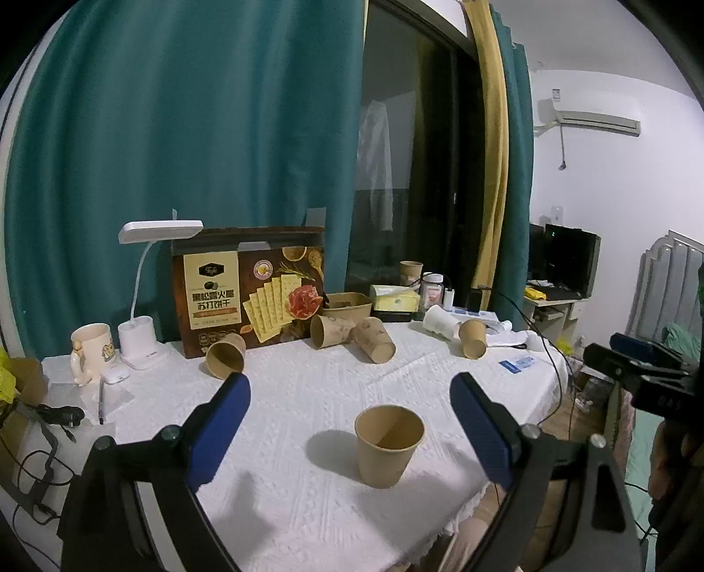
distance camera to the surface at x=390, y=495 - 24.9 centimeters
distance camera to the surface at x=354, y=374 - 50.3 centimeters
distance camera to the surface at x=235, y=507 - 20.9 centimeters
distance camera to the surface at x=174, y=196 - 47.2 centimeters
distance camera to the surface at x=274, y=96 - 51.9 centimeters
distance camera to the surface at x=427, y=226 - 136.1 centimeters
